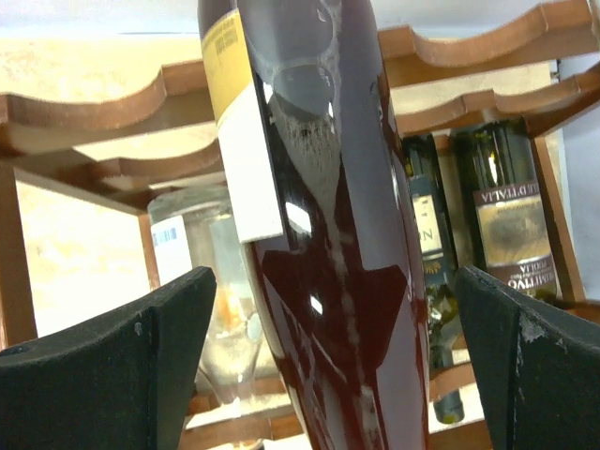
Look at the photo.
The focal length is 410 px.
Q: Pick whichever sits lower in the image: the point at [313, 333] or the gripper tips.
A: the point at [313, 333]
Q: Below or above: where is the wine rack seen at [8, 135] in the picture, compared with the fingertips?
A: above
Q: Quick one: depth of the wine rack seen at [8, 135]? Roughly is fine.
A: about 19 cm
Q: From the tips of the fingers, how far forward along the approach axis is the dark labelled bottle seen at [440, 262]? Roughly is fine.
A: about 13 cm
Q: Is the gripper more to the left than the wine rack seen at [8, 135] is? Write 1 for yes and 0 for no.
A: 0
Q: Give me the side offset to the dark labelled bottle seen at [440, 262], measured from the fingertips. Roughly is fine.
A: right by 9 cm
